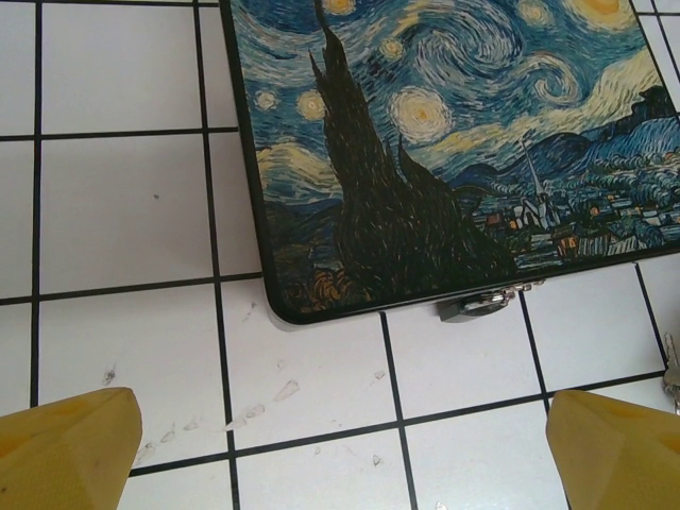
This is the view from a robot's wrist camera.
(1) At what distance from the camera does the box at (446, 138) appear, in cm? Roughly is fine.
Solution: 21 cm
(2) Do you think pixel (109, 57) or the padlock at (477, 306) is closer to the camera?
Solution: the padlock at (477, 306)
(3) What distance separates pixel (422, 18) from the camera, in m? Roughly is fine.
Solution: 0.22 m
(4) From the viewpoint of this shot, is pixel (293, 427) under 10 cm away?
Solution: nope
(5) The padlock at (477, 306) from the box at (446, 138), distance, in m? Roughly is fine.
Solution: 0.09 m
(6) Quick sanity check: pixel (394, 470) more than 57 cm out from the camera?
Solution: nope
